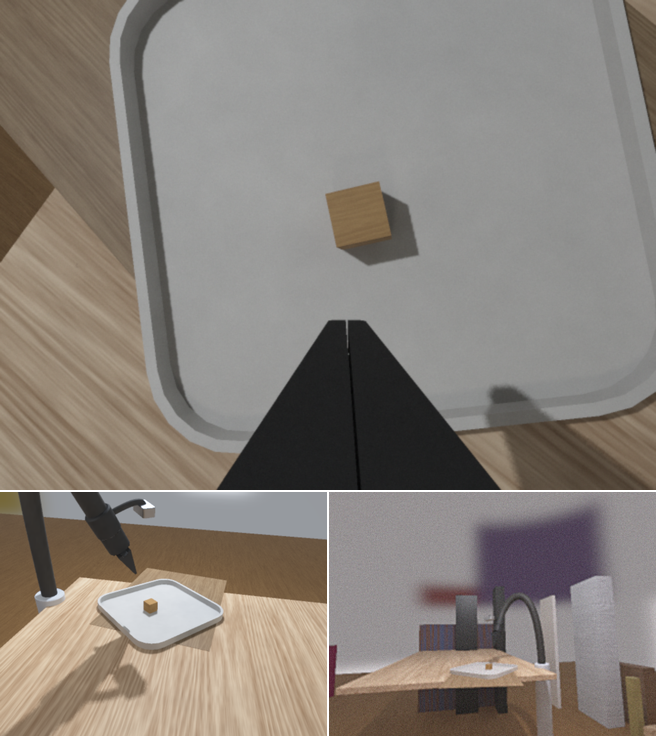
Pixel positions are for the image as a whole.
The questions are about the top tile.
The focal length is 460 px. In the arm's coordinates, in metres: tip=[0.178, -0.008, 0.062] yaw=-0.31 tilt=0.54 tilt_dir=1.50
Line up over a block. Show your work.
Block: at (357, 216)
Going straight down, the gripper lands at: (368, 300)
Gap right in the picture ≈ -0.005 m
Gap up in the picture ≈ 0.048 m
Picture right, in the arm's axes = (cos(yaw), sin(yaw)) = (cos(-0.31), sin(-0.31)) = (0.952, -0.305)
Picture up, in the arm's axes = (-sin(yaw), cos(yaw)) = (0.305, 0.952)
Move = gap right * picture right + gap up * picture up = -0.005 * (0.952, -0.305) + 0.048 * (0.305, 0.952) = (0.010, 0.047) m
New position = tip + move = (0.178, -0.008) + (0.010, 0.047) = (0.188, 0.039) m
Distance to move = sqrt(0.010^2 + 0.047^2) = 0.048 m
Lined up before the move (within 0.02 m)? 0.048 >= 0.02, so no
